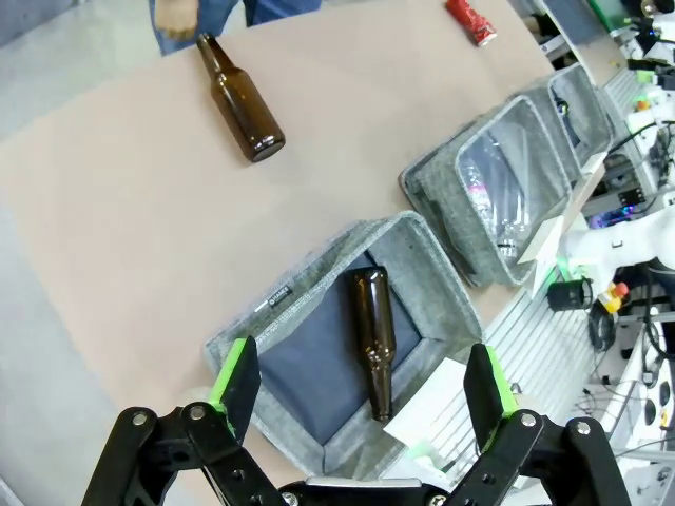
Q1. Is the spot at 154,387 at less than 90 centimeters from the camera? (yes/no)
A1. yes

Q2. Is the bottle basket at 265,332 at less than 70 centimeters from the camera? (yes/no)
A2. yes

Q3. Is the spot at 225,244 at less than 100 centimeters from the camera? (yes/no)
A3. yes

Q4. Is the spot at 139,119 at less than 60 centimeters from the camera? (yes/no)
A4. yes

